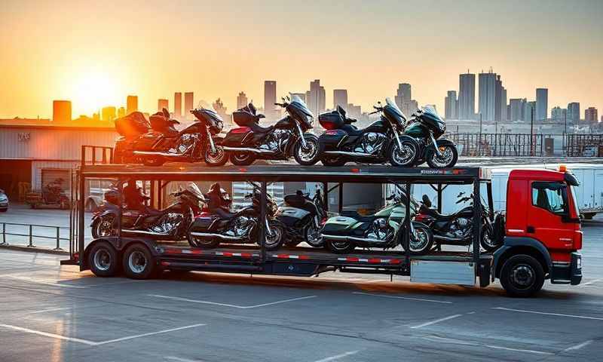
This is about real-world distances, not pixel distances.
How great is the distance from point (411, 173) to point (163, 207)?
7.85 m

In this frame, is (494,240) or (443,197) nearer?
(494,240)

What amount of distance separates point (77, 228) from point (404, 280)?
8157 mm

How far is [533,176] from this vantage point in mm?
17062

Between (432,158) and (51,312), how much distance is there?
26.3 feet

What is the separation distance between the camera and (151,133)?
2128cm

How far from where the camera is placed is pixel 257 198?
1953 cm

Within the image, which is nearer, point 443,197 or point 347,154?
point 347,154

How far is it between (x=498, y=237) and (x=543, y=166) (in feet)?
81.4

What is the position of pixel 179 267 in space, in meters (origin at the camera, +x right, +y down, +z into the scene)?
(-2.81, 1.98, 19.72)

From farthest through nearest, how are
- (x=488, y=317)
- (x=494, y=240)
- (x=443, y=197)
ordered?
(x=443, y=197) → (x=494, y=240) → (x=488, y=317)

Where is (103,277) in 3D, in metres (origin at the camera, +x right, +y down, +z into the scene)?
(-4.72, 2.31, 20.50)

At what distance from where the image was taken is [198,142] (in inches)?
809

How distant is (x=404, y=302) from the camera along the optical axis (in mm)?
16406

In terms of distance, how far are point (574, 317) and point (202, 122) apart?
32.8 ft

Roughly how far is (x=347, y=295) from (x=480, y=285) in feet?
8.70

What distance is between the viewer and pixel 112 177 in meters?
20.8

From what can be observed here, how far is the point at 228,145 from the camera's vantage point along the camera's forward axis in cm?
1995

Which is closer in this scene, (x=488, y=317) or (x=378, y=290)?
(x=488, y=317)

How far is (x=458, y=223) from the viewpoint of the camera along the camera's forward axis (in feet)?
57.9

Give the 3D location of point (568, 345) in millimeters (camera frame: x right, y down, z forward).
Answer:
(3733, 2301, 12000)

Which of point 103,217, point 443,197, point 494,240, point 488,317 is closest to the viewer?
point 488,317

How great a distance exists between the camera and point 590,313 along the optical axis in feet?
49.4
